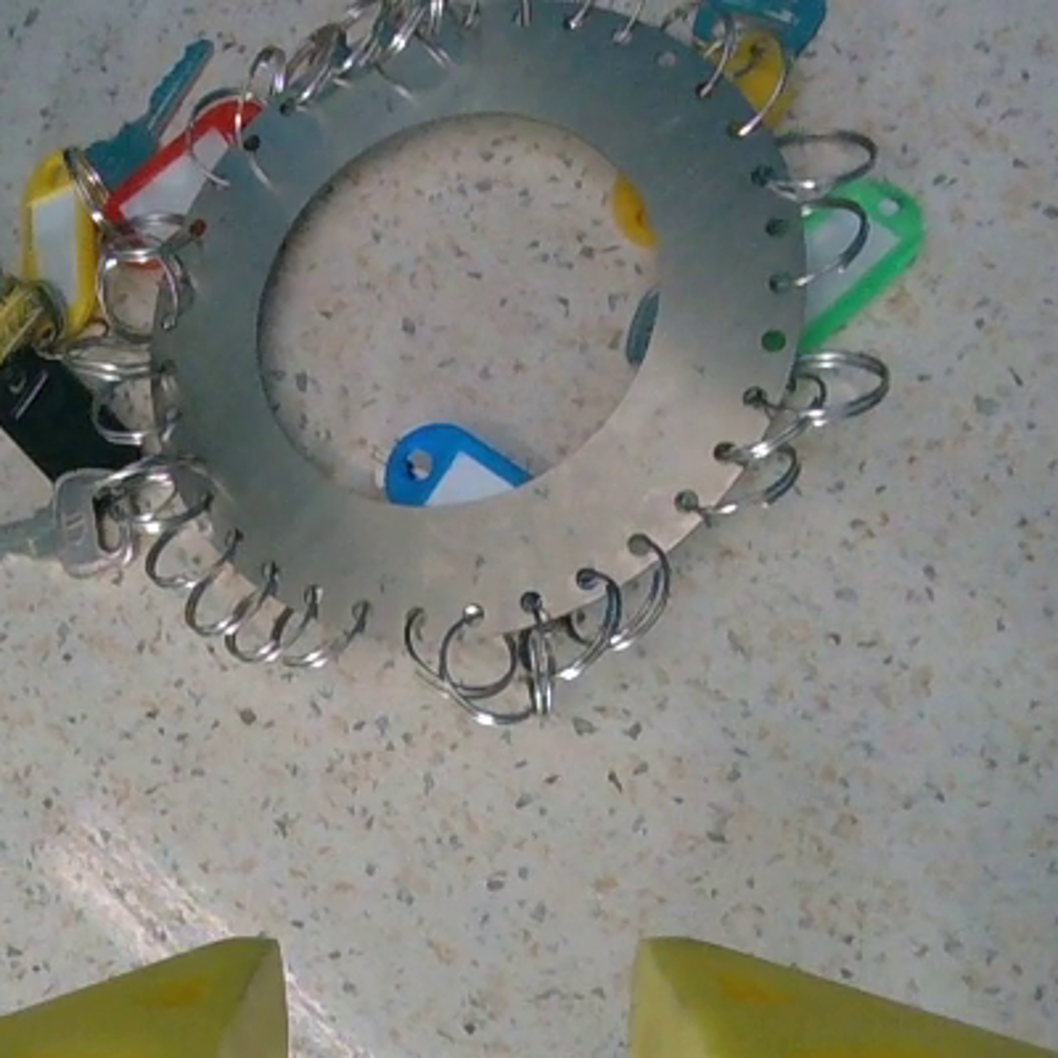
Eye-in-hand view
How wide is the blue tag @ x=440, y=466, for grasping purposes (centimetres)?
1.6 cm
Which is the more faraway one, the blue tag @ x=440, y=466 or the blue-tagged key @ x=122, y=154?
The blue-tagged key
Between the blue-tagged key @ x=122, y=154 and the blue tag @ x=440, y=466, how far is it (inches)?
4.8 in
